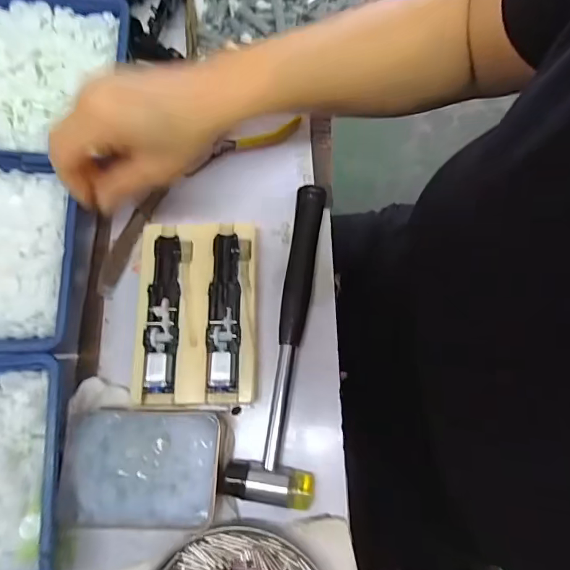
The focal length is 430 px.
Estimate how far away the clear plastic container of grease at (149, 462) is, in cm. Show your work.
Endpoints: (62, 468), (217, 468)
True span ≈ 10.7 cm
Apparent span = 217 - 62 = 155 px
Distance = focal length · true span / apparent span = 430 · 10.7 / 155 = 29.7 cm
